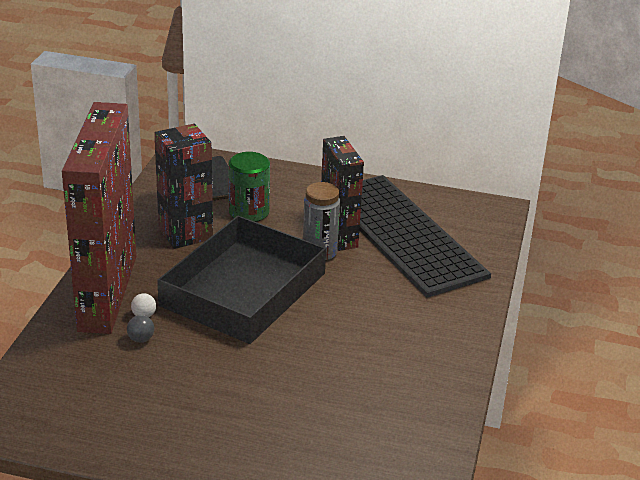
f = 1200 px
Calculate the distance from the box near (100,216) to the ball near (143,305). 0.20 metres
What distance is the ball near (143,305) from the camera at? 1.90 metres
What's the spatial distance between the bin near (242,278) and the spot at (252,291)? 0.04 metres
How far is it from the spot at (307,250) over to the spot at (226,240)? 0.15 metres
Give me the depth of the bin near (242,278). 2.02 metres
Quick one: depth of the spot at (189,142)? 2.00 metres
